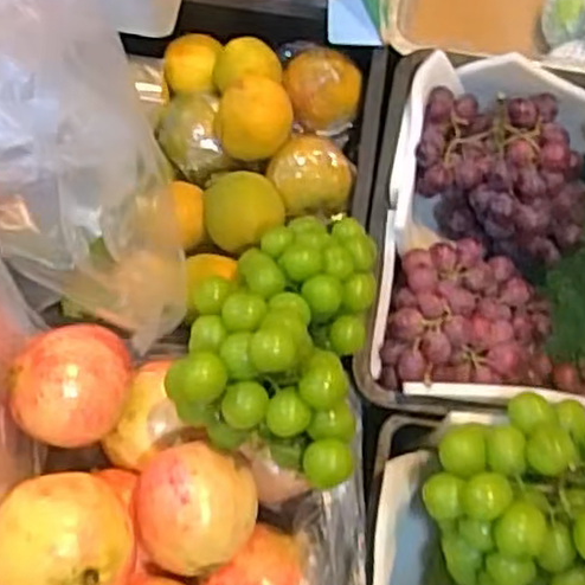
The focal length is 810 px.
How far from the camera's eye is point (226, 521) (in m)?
0.582

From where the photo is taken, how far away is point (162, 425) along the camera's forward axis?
64.7 cm

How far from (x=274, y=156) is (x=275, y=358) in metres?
0.270

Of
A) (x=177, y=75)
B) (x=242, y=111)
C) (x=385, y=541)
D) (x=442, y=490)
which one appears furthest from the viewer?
(x=177, y=75)

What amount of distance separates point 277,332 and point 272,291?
0.062m

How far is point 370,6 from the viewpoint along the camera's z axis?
2.287ft

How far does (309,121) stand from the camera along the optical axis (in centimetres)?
77.8

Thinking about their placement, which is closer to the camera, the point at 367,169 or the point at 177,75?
the point at 367,169

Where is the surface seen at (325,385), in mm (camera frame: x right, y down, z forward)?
(22, 59, 523)

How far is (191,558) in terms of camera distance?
579 mm

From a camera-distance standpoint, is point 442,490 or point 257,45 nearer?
point 442,490

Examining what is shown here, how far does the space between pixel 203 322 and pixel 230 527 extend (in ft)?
0.475

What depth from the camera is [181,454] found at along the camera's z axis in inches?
23.32

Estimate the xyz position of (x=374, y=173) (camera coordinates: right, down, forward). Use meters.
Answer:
(0.074, -0.106, 0.714)

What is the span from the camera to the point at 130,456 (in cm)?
65.0

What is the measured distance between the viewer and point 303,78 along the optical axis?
779 millimetres

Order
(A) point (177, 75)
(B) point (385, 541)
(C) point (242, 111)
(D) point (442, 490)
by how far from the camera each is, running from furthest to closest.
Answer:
(A) point (177, 75), (C) point (242, 111), (B) point (385, 541), (D) point (442, 490)

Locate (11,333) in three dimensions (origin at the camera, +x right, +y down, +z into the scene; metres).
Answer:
(-0.209, 0.029, 0.634)

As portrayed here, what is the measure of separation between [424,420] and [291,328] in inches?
7.51

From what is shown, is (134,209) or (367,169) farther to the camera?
(367,169)

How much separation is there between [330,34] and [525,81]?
0.189 m

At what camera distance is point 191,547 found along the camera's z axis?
57.5 centimetres

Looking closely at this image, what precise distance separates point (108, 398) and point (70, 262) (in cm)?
10.2
